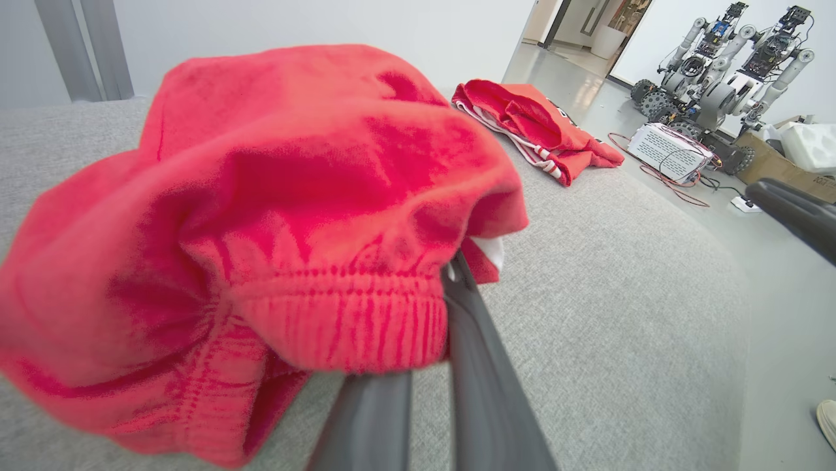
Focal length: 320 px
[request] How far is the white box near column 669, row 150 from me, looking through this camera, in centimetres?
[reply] 146.0 centimetres
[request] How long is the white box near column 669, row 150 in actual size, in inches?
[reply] 13.6 inches
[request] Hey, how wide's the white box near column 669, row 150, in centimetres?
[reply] 19.2 centimetres
